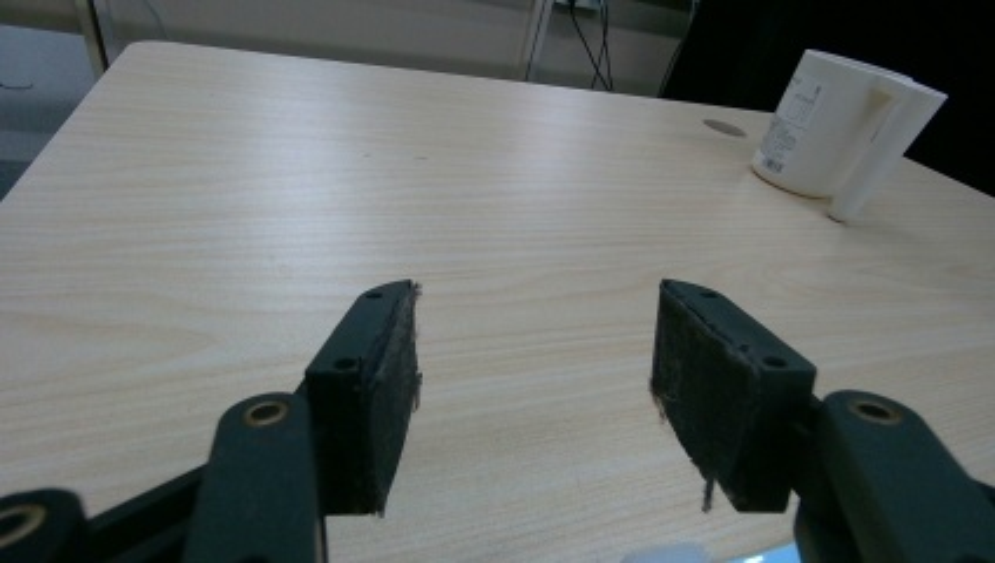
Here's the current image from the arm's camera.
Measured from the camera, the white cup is 36.1 centimetres away.
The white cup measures 9.4 centimetres across.
